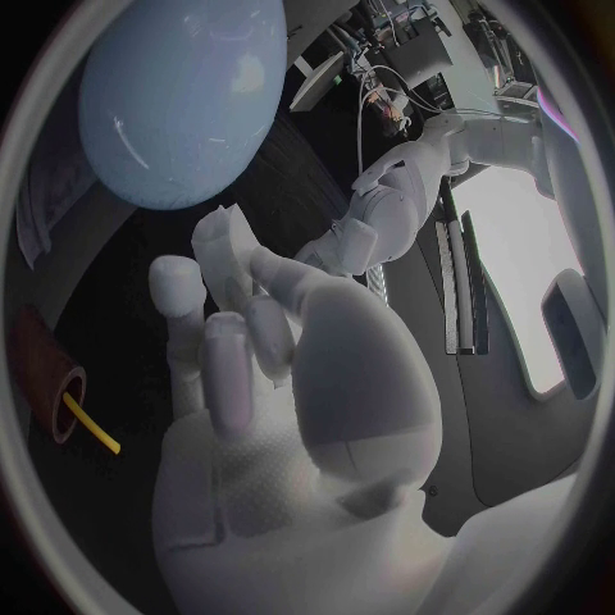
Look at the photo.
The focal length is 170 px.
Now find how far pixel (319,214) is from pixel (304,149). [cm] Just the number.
93.9
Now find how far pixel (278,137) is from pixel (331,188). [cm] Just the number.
91.6
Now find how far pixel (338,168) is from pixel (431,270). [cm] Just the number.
180.8
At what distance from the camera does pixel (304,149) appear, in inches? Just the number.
71.8
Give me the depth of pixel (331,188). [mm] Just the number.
2096
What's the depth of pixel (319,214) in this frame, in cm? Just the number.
154.5
